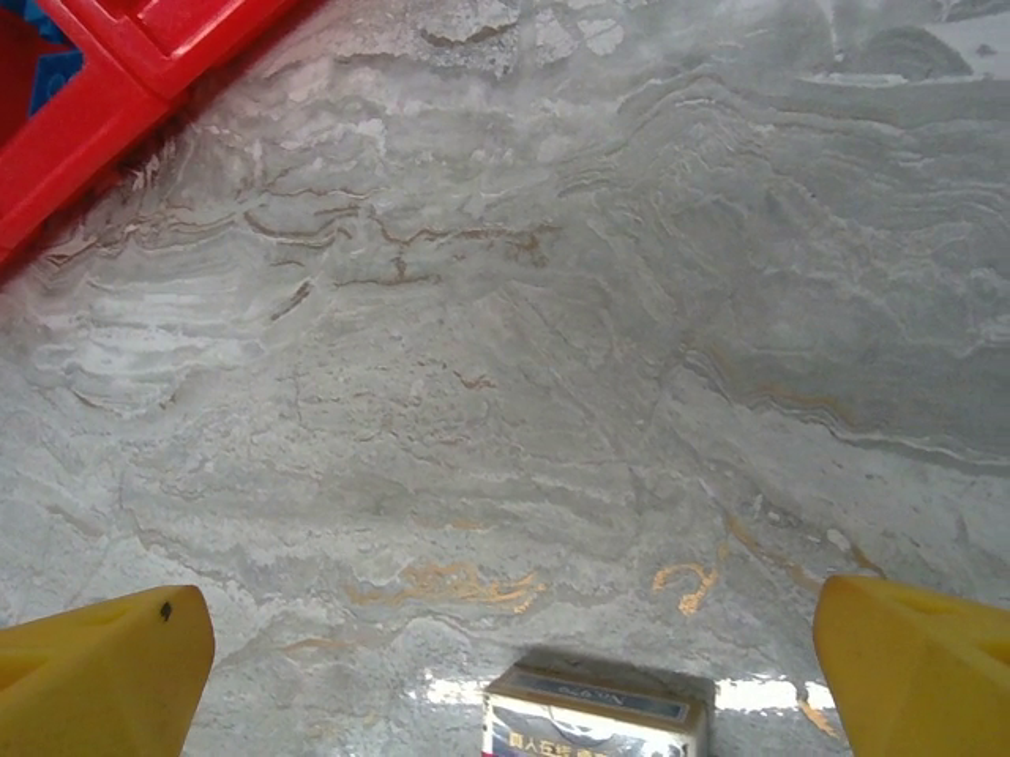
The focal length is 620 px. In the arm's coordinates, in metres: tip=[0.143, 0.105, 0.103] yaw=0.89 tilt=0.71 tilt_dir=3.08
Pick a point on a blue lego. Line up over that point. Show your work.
Blue lego: at (57, 67)
Where the gripper would land: (658, 535)
Offset right in the picture ≈ -0.266 m
Offset up in the picture ≈ 0.209 m
Picture right, in the arm's axes = (cos(yaw), sin(yaw)) = (cos(0.89), sin(0.89)) = (0.629, 0.777)
Picture up, in the arm's axes = (-sin(yaw), cos(yaw)) = (-0.777, 0.629)
Move = offset right × picture right + offset up × picture up = -0.266 × (0.629, 0.777) + 0.209 × (-0.777, 0.629) = (-0.330, -0.075) m
Target = tip + move = (0.143, 0.105) + (-0.330, -0.075) = (-0.187, 0.030) m
Distance to move = √((-0.330)² + (-0.075)²) = 0.338 m
Already lined up (within 0.02 m)? 0.338 ≥ 0.02, so no
